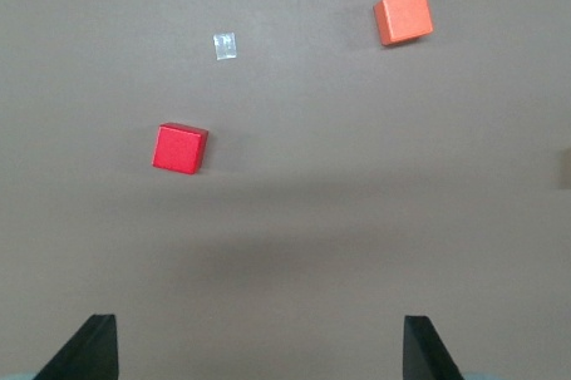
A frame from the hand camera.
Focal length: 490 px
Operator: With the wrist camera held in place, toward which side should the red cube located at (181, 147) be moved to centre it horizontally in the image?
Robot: Right.
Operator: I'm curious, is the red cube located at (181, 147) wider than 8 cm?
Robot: No.
